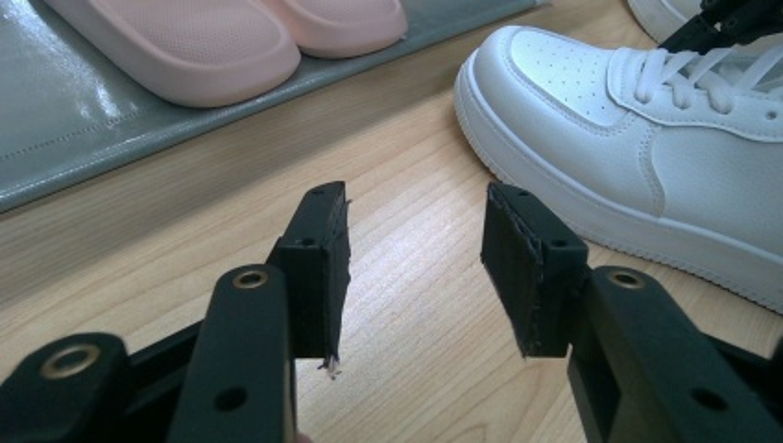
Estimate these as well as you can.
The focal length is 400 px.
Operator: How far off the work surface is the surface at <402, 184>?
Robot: Roughly 0.0 cm.
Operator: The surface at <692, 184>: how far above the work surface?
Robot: Roughly 4.8 cm.
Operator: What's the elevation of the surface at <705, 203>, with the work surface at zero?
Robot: Roughly 4.4 cm.
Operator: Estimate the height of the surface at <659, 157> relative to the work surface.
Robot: Roughly 5.3 cm.
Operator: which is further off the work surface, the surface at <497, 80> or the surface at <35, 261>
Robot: The surface at <497, 80>.
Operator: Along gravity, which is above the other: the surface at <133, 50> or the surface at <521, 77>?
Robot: The surface at <521, 77>.
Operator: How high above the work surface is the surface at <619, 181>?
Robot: Roughly 3.9 cm.
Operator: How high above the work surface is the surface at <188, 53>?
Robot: Roughly 3.5 cm.
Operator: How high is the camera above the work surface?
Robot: Roughly 16.9 cm.
